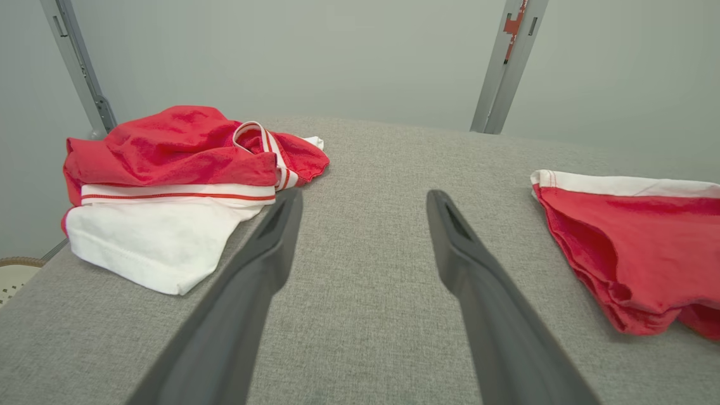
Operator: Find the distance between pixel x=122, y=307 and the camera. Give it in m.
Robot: Roughly 0.20 m
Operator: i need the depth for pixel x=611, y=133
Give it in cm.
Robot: Roughly 71 cm
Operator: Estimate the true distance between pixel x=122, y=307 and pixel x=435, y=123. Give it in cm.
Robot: Roughly 69 cm
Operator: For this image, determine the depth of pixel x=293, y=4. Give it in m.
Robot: Roughly 0.61 m
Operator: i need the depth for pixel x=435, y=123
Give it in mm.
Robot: Roughly 738 mm
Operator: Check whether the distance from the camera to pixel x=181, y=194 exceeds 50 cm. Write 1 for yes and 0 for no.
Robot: 0
